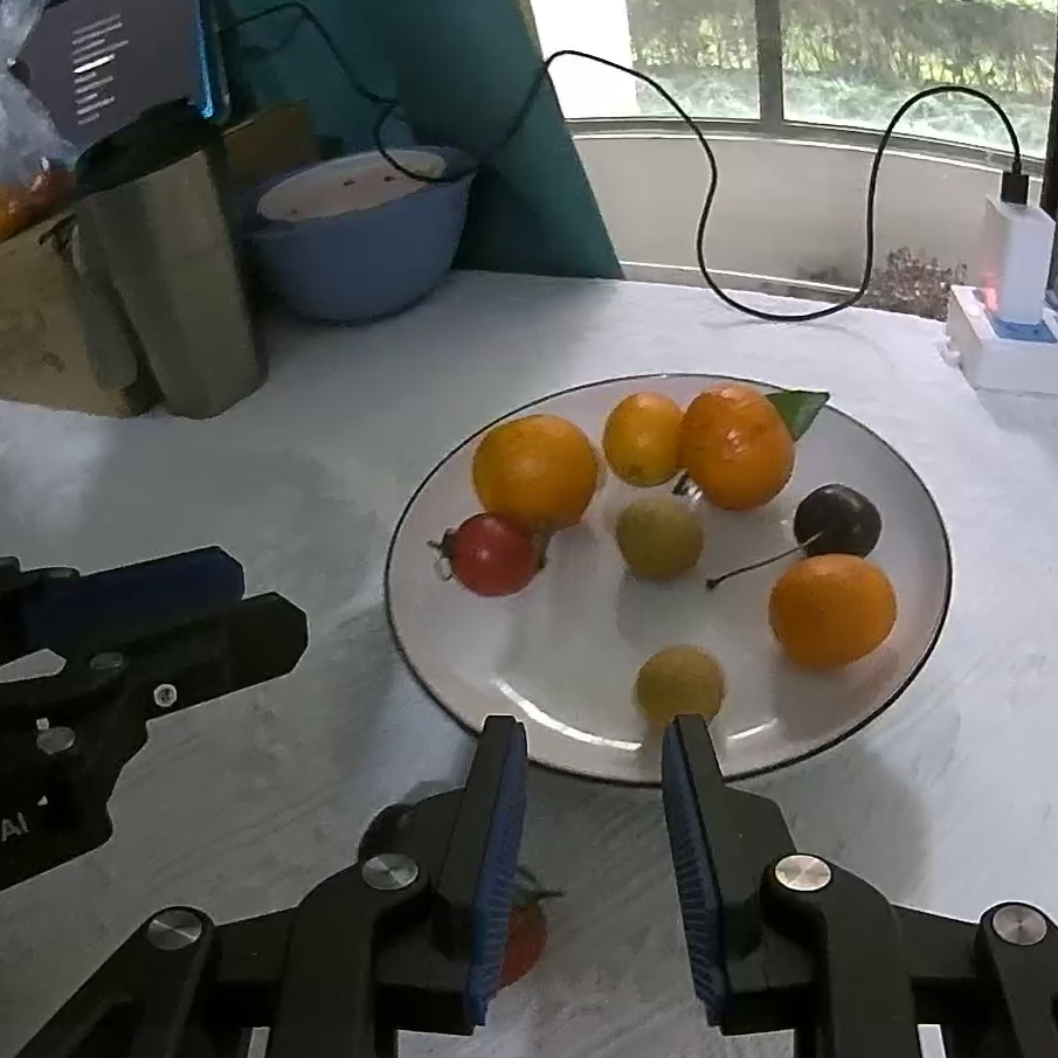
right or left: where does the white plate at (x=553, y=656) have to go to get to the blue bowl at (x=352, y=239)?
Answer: left
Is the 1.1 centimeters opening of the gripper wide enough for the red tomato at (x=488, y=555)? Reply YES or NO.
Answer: NO.
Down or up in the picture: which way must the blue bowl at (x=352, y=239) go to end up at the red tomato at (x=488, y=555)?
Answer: down
